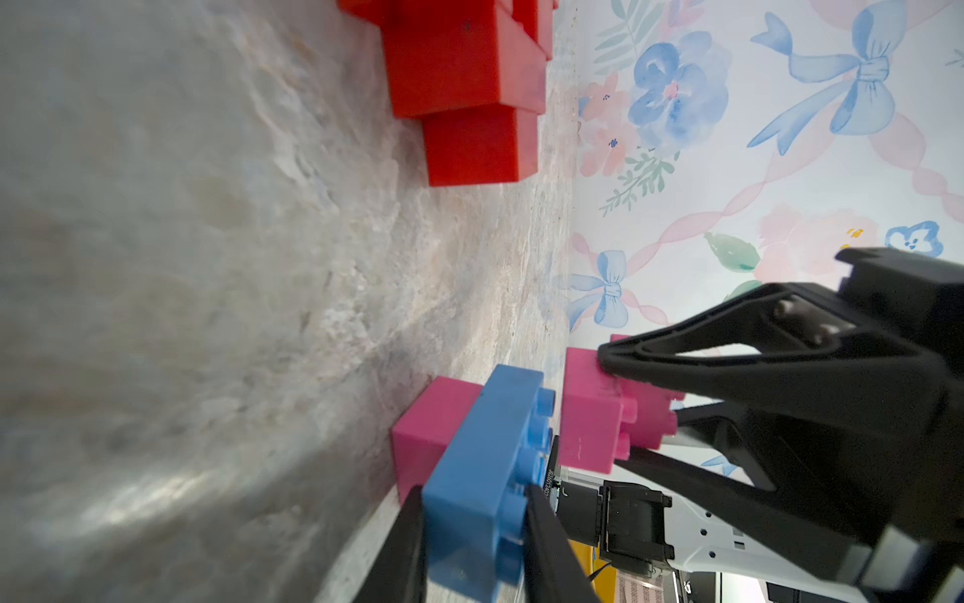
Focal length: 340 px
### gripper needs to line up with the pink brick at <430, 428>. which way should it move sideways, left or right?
left

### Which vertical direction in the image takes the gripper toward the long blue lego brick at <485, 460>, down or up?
up

